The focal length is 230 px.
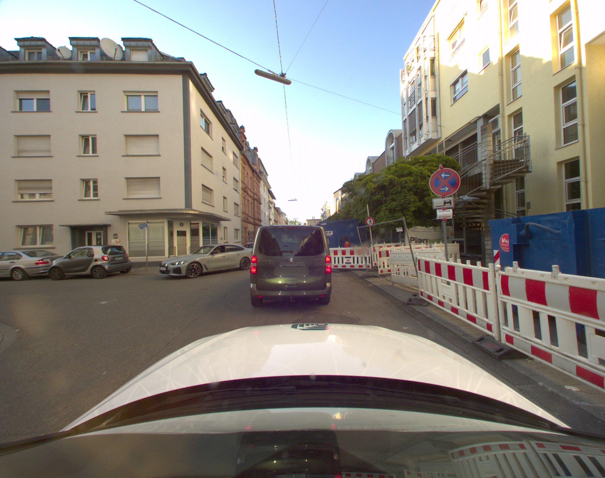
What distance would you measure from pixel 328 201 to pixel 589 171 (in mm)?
69277

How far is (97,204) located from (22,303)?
10188 millimetres

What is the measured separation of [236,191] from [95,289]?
18.3m

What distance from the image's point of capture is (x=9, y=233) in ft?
45.8

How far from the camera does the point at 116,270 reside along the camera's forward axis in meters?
10.9

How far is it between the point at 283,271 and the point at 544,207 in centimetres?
1106

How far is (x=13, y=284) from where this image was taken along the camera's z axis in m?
9.72

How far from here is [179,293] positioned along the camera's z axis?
681cm

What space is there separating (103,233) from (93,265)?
5.75 metres

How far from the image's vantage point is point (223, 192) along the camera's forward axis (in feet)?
68.3

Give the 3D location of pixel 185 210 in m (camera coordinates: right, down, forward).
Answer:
(-7.42, -1.62, 13.89)

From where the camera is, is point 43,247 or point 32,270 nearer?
point 32,270

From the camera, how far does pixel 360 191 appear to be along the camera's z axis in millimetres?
11180

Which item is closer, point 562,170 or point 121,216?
point 562,170

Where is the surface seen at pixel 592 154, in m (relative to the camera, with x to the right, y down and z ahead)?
(9.67, -2.78, 7.66)

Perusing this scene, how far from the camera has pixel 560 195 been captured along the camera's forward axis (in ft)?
28.4

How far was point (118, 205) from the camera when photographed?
46.8ft

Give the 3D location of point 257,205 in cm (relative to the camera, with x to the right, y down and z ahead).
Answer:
(-761, -486, 3498)

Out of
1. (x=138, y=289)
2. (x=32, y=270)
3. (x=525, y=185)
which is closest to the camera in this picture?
(x=138, y=289)

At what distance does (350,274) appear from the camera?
33.9ft

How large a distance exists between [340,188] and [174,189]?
1044 centimetres

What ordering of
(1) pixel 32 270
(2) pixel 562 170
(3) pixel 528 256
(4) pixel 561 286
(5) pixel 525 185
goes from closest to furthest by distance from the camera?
(4) pixel 561 286, (3) pixel 528 256, (2) pixel 562 170, (5) pixel 525 185, (1) pixel 32 270

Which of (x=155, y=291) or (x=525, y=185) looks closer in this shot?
(x=155, y=291)
